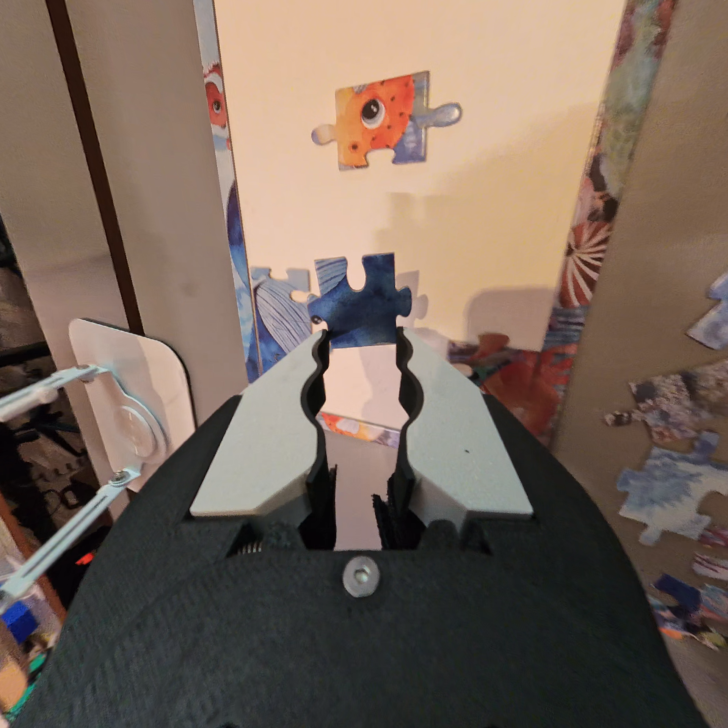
Prompt: what is the distance from camera to the point at <36, 522> minus the distance to the point at <645, 516>
Response: Measured from the camera, the point at <36, 522> sits behind the point at <645, 516> by 1195 mm.

Prompt: What's the camera depth reading for the point at <622, 152>?
Response: The range from the camera to the point at <622, 152> is 123 mm.

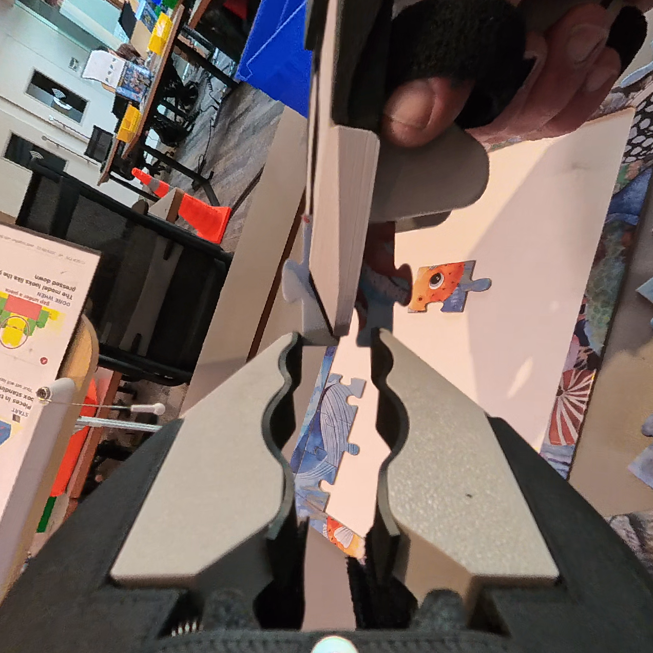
Prompt: what is the distance from camera to the point at <161, 200> minus the distance to the point at <486, 10>
Response: Measured from the camera, the point at <161, 200> sits behind the point at <486, 10> by 1651 mm.

Prompt: What's the camera depth reading for the point at <141, 501>?
Response: The range from the camera to the point at <141, 501> is 71 mm.

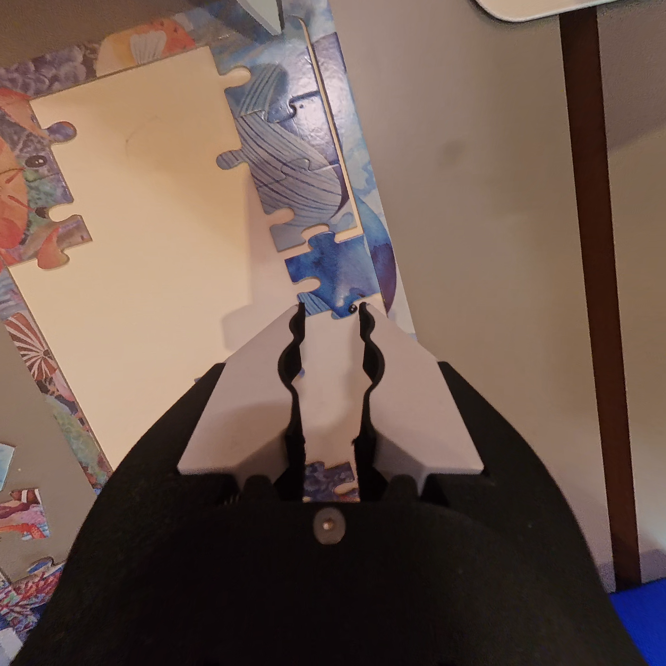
Prompt: What's the camera depth reading for the point at <155, 154>?
Response: The range from the camera to the point at <155, 154> is 144 mm.

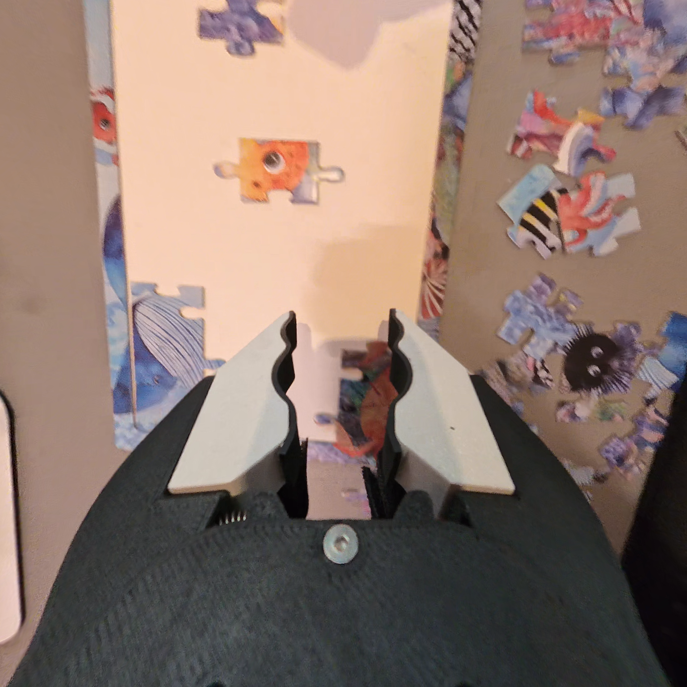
Prompt: What's the camera depth reading for the point at <614, 33>?
Response: The range from the camera to the point at <614, 33> is 159 mm.

